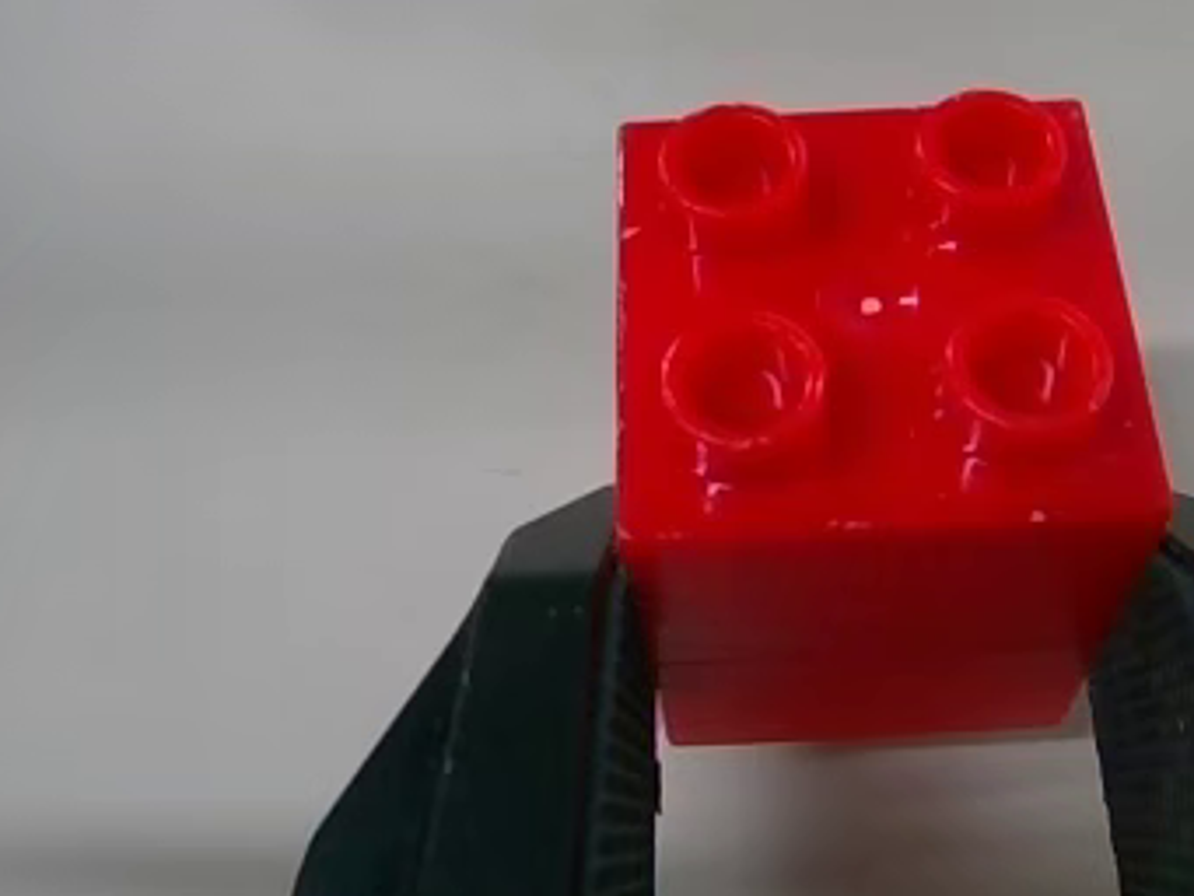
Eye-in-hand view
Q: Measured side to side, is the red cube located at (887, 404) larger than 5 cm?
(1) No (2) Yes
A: 1
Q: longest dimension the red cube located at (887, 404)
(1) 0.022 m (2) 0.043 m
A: 2
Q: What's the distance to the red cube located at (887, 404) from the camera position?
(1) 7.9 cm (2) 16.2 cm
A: 1
